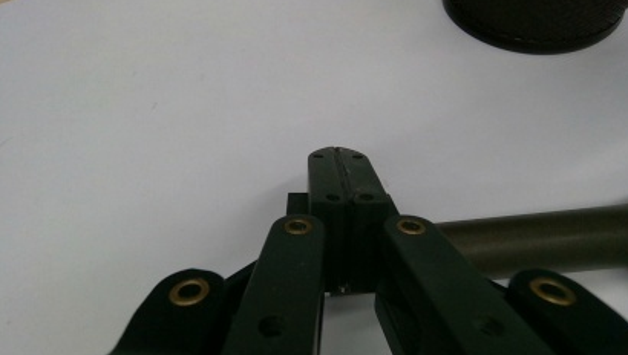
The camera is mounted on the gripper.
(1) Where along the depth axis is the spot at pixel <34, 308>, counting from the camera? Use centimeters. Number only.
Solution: 11.6
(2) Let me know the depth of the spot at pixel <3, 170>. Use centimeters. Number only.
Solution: 14.6
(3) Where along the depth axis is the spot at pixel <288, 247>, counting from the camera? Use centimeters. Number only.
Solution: 6.5
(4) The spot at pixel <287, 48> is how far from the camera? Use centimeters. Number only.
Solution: 16.9
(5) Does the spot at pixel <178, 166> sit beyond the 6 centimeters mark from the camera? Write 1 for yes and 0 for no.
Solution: 1
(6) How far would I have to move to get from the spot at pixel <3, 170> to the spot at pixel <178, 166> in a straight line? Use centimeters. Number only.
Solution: 8.1
